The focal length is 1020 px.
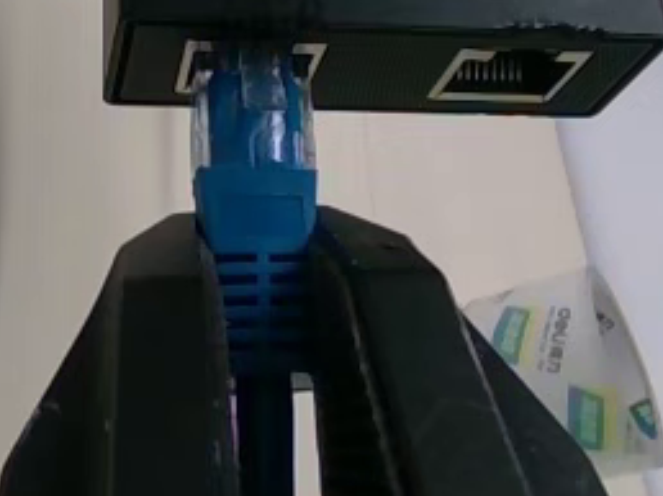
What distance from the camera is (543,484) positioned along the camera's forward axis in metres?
0.069

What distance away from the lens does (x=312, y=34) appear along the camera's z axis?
101 millimetres

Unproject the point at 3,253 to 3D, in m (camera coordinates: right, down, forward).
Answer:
(-0.068, 0.001, 0.204)

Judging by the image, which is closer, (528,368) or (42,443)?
(42,443)

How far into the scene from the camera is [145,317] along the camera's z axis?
3.01 inches

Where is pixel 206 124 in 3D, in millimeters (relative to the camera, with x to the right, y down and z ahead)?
(-12, -12, 99)

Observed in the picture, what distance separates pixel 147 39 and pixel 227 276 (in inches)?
1.02

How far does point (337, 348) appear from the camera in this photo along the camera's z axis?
0.266 feet

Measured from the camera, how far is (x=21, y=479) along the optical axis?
0.218ft

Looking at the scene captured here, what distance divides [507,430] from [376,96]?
51 millimetres

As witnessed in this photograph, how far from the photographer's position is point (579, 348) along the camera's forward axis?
1.459 feet

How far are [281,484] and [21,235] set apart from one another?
0.456 feet

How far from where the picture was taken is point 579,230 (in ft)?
2.461

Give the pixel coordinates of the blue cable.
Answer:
(247,178)

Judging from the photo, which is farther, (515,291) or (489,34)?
(515,291)

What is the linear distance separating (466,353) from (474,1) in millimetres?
45

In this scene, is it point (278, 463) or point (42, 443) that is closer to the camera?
point (42, 443)

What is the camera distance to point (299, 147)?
0.096 m
